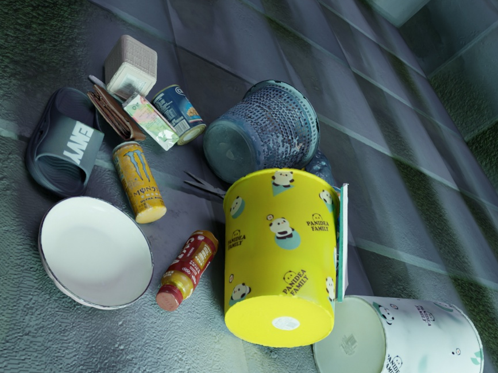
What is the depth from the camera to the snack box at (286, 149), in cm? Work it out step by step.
Opposite edges: (262, 148), (306, 148)
Physical size across the line of sight ≈ 11.5 cm
Apparent size = 306 − 262 = 44 px
Focal length ≈ 530 px
Distance from the camera = focal length × physical size ÷ apparent size = 530 × 11.5 ÷ 44 = 138.5 cm
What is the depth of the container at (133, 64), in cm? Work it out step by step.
Opposite edges: (124, 34), (124, 101)
Physical size across the line of sight ≈ 13.8 cm
Apparent size = 101 − 34 = 67 px
Distance from the camera = focal length × physical size ÷ apparent size = 530 × 13.8 ÷ 67 = 109.2 cm
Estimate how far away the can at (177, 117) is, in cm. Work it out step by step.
Opposite edges: (163, 88), (194, 139)
Physical size across the line of sight ≈ 12.9 cm
Apparent size = √((194 − 163)² + (139 − 88)²) = 60 px
Distance from the camera = focal length × physical size ÷ apparent size = 530 × 12.9 ÷ 60 = 114.0 cm
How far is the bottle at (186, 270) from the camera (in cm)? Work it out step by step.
Opposite edges: (210, 232), (161, 308)
Physical size across the line of sight ≈ 15.6 cm
Apparent size = √((210 − 161)² + (308 − 232)²) = 90 px
Distance from the camera = focal length × physical size ÷ apparent size = 530 × 15.6 ÷ 90 = 91.9 cm
